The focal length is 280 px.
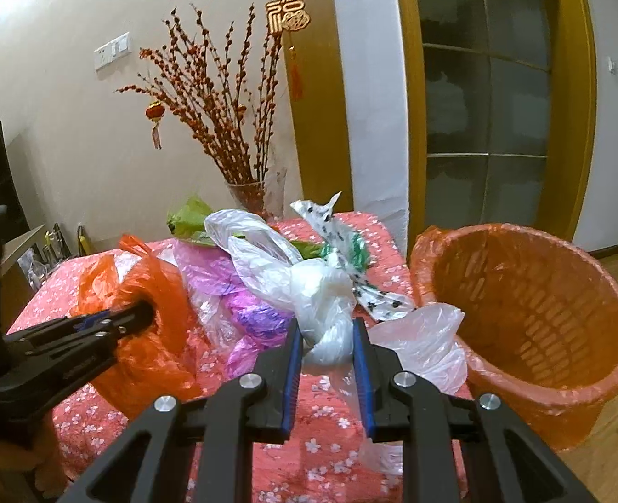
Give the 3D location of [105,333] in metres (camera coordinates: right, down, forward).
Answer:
(-0.118, 0.046, 0.126)

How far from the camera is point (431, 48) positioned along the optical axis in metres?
0.880

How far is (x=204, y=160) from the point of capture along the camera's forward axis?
0.875 meters

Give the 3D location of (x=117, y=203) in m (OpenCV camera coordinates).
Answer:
(-0.766, -0.195, 0.929)

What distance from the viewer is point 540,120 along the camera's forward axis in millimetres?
990

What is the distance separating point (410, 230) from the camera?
39.31 inches

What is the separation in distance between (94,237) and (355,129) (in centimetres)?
116.8

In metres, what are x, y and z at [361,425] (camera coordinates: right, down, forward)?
(0.034, 0.119, 0.164)

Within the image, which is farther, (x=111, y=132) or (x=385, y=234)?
(x=111, y=132)

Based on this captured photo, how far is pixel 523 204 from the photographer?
49.55 inches

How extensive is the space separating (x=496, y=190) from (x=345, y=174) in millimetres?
929

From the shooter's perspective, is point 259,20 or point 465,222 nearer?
point 259,20

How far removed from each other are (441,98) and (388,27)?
502 mm

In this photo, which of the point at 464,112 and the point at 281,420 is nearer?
the point at 281,420

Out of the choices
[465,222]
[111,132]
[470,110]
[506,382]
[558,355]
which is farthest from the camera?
[465,222]

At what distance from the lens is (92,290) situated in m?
0.278

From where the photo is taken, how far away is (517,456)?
41mm

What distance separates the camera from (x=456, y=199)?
126.2 cm

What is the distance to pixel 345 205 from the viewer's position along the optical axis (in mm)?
944

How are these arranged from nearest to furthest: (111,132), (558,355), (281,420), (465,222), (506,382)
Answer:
(281,420)
(506,382)
(558,355)
(111,132)
(465,222)

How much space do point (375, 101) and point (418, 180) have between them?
1.012 ft

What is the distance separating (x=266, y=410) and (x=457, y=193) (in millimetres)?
1433

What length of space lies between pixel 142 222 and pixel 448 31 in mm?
1502
